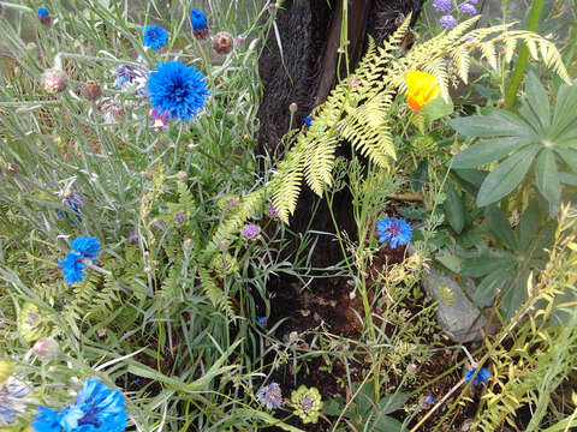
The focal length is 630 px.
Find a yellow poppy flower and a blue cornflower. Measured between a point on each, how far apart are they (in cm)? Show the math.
Yellow poppy flower: pixel (421, 89), depth ≈ 51.6 cm
Blue cornflower: pixel (177, 89), depth ≈ 49.8 cm
Gap in the image plane ≈ 19.8 cm
Depth gap = 51.6 - 49.8 = 1.8 cm
Straight-line distance = √(gap in the image plane² + depth gap²) = √(19.8² + 1.8²) = 19.9 cm
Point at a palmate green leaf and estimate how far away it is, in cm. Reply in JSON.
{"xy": [493, 125], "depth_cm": 58.3}
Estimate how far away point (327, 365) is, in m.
0.67
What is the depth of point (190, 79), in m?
0.50
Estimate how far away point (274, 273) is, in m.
0.66
